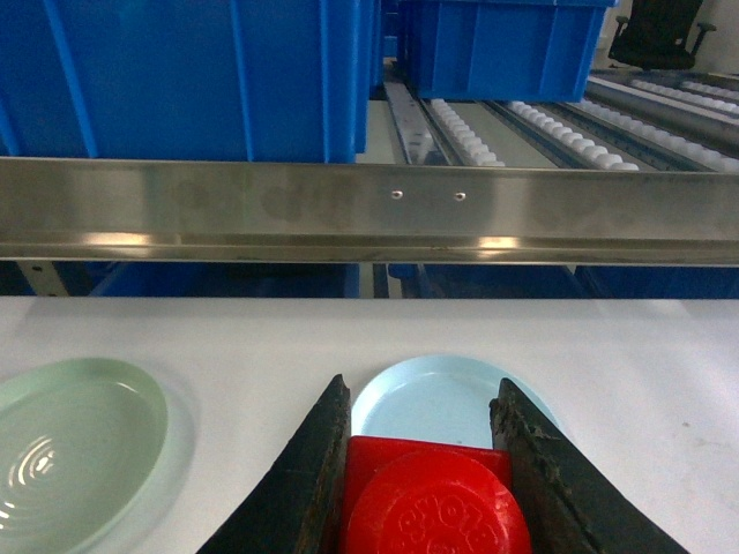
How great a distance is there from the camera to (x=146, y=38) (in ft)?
1.114

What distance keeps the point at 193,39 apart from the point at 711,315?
2.012ft

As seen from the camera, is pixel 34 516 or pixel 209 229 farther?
pixel 209 229

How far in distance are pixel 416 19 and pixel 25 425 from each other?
2.696 ft

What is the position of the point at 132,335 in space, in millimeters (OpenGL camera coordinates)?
(-256, -51, -472)

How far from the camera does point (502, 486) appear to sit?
77 mm

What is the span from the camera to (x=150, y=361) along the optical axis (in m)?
0.446

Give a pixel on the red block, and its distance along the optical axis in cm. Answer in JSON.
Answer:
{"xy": [433, 503], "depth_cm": 6.9}

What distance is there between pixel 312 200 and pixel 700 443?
409 mm

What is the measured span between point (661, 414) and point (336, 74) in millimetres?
422

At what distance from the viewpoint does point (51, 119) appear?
1.213 feet

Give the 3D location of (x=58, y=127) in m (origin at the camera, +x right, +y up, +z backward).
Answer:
(-0.264, 0.130, -0.373)

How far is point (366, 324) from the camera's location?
19.73 inches

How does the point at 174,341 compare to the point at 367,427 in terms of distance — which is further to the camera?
the point at 174,341

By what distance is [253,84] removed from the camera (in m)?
0.360

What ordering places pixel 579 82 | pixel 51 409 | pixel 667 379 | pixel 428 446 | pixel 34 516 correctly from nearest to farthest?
1. pixel 428 446
2. pixel 34 516
3. pixel 51 409
4. pixel 667 379
5. pixel 579 82

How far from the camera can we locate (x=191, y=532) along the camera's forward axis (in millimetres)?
328

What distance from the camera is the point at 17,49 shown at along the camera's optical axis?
0.341 metres
